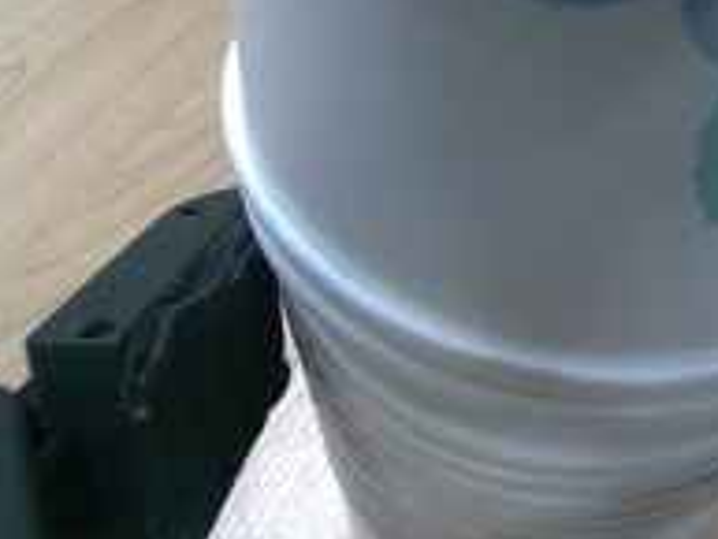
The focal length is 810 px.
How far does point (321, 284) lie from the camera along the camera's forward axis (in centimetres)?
6.7

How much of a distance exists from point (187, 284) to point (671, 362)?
4.5 cm

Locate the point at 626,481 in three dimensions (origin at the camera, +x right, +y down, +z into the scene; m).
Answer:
(0.024, 0.019, 0.071)

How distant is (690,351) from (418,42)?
0.031 meters

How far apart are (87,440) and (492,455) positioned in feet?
0.112

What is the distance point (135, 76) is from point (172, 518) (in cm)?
18.7

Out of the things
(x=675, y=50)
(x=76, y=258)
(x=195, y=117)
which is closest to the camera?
(x=675, y=50)

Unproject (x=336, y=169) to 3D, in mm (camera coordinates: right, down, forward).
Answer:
(-1, -7, 58)

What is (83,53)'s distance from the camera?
249mm

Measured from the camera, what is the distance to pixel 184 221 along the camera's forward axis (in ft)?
0.296

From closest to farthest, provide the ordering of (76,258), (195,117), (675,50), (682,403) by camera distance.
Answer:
(675,50) → (682,403) → (76,258) → (195,117)

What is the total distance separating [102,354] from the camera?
71 millimetres

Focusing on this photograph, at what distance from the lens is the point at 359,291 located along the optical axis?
0.211 feet

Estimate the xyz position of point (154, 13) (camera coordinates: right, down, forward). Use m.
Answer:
(-0.060, -0.078, 0.258)

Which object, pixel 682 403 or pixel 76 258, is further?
pixel 76 258

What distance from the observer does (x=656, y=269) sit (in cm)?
5.1

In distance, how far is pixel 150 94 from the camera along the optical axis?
23.8 cm

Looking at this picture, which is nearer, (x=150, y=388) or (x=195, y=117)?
(x=150, y=388)

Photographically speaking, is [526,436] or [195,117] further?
[195,117]

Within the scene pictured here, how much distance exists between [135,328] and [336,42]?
35 mm

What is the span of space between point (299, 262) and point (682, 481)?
4.1 centimetres

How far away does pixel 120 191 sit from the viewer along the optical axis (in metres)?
0.218

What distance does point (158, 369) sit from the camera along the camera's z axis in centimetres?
7.4
